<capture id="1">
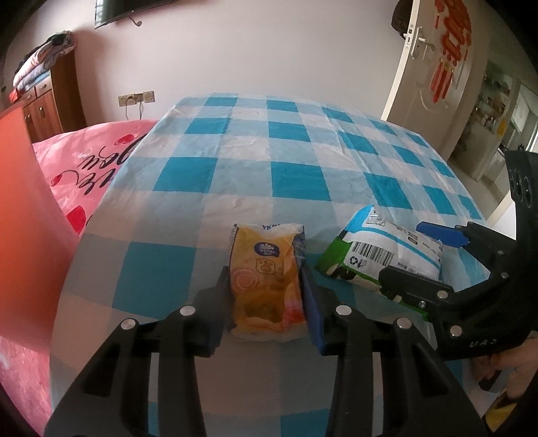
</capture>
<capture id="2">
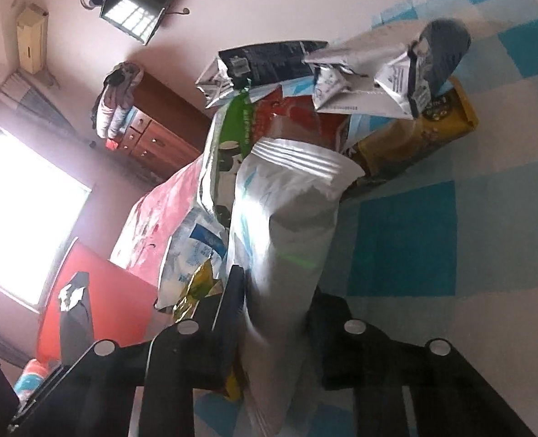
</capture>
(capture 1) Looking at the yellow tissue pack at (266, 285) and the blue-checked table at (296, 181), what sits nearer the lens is the yellow tissue pack.
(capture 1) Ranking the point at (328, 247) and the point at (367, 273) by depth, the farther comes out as the point at (328, 247).
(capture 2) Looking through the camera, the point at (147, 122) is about 1.87 m away.
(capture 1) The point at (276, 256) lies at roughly 0.12 m from the camera.
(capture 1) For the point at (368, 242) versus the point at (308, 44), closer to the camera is the point at (368, 242).
